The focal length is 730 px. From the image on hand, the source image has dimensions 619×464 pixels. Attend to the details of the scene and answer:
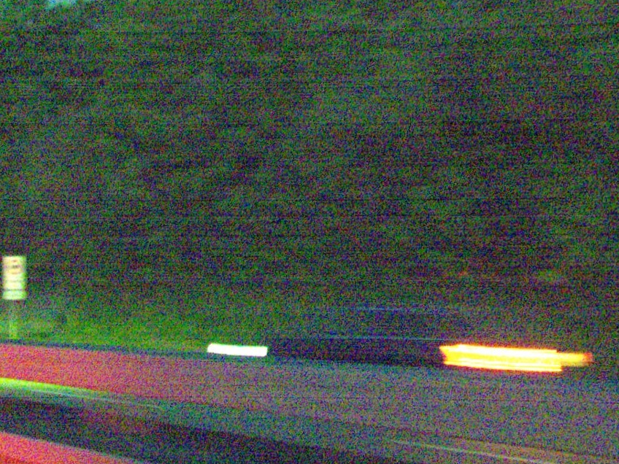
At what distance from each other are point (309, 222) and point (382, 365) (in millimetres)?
12972

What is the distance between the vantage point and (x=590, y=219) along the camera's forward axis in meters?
17.8

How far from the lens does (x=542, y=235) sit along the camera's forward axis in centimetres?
1925

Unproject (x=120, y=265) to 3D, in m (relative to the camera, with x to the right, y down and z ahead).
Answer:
(-7.24, 1.23, 27.21)

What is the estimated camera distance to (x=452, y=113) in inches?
876

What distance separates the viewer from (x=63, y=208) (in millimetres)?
26767

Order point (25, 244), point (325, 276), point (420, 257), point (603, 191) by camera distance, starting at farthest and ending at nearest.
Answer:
point (25, 244) > point (325, 276) > point (420, 257) > point (603, 191)

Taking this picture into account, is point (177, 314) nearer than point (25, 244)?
Yes

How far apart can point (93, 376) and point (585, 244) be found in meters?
11.5

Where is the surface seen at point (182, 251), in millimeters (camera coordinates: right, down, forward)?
(-4452, 659, 25216)

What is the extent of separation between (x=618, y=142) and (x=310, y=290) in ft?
29.8

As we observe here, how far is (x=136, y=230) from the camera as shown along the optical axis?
85.8ft

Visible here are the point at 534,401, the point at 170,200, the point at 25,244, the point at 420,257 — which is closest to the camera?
the point at 534,401

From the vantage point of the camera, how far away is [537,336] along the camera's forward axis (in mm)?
8929

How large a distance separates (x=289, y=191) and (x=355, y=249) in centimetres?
262

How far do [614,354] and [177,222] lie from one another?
60.4 feet

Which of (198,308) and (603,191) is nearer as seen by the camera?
(603,191)

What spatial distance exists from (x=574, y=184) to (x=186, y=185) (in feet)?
41.9

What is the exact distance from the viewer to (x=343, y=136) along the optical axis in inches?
791

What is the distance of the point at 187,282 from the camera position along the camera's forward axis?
2590 centimetres

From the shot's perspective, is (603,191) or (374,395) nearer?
(374,395)

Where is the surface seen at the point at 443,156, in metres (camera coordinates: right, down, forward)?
(3.53, -1.98, 21.00)

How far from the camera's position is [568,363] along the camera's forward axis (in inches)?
339
